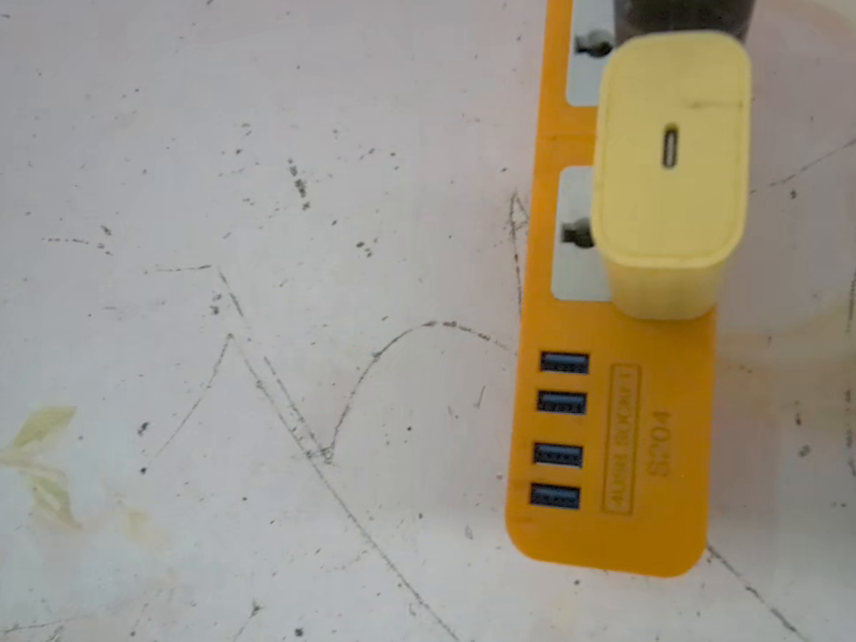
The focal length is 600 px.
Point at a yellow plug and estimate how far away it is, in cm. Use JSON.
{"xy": [669, 209], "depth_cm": 10.8}
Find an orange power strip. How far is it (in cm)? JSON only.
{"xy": [616, 378], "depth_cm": 14.8}
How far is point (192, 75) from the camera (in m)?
0.23
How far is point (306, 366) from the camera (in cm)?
20.1
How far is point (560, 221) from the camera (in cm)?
15.7
